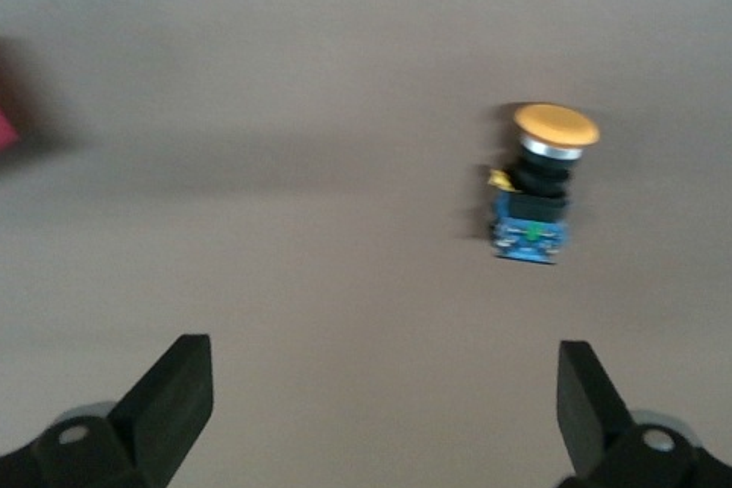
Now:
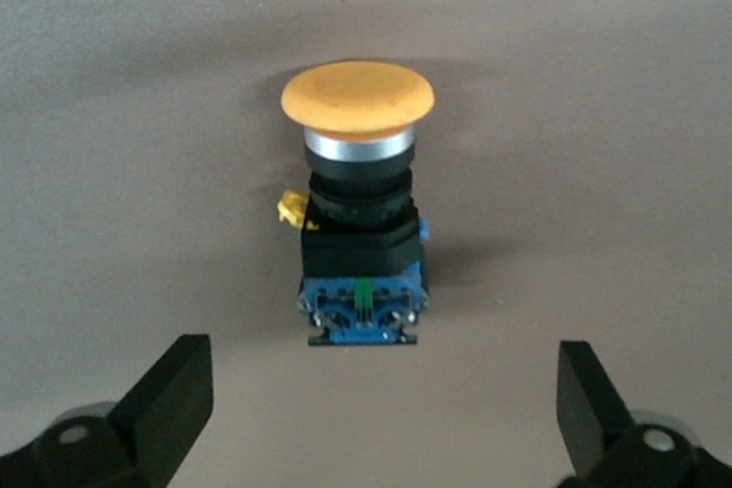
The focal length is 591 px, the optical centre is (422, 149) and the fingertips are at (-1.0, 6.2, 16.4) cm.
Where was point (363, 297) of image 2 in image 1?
[531, 232]
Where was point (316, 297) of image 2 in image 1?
[504, 228]
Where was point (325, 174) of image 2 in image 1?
[529, 159]
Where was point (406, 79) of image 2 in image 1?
[586, 123]
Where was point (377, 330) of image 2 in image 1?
[534, 253]
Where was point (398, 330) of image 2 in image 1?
[546, 255]
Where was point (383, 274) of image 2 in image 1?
[546, 221]
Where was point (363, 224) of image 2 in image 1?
[542, 191]
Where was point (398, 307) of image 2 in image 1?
[548, 242]
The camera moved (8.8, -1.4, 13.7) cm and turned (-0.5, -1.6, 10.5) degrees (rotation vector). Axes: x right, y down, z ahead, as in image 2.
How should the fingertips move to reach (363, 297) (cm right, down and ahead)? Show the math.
Same point in image 1: (531, 232)
Lens distortion: small
Without the rotation = (531, 232) rotated by (0.5, 1.6, -10.5) degrees = (561, 204)
Disparity in x = 561 - 363 = 198 px
Pixels from centre = 561 - 422 = 139 px
Depth = (focal length × move right - pixels from centre × move ahead) / disparity = (591 × 8.8 - 139 × 13.7) / 198 = (5200.8 - 1904.3) / 198 = 3296.5 / 198 = 16.6 cm
Right of the camera = (x - centre x) × depth / focal length = (363 - 422) × 16.6 / 591 = -1.7 cm
Down from the camera = (y - centre y) × depth / focal length = (297 - 149) × 16.6 / 591 = 4.2 cm
Offset = (right, down, depth) - fingertips = (-1.7, 4.2, 16.6) - (-1.0, 6.2, 16.4) = (-0.7, -2.0, 0.2) cm
Between the fingers? no
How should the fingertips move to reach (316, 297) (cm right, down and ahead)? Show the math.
Same point in image 1: (504, 228)
Lens distortion: small
Without the rotation = (504, 228) rotated by (0.5, 1.6, -10.5) degrees = (533, 205)
Disparity in x = 533 - 316 = 217 px
Pixels from centre = 533 - 422 = 111 px
Depth = (focal length × move right - pixels from centre × move ahead) / disparity = (591 × 8.8 - 111 × 13.7) / 217 = (5200.8 - 1520.7) / 217 = 3680.1 / 217 = 17.0 cm
Right of the camera = (x - centre x) × depth / focal length = (316 - 422) × 17.0 / 591 = -3.0 cm
Down from the camera = (y - centre y) × depth / focal length = (297 - 149) × 17.0 / 591 = 4.3 cm
Offset = (right, down, depth) - fingertips = (-3.0, 4.3, 17.0) - (-1.0, 6.2, 16.4) = (-2.0, -1.9, 0.6) cm
Between the fingers? no
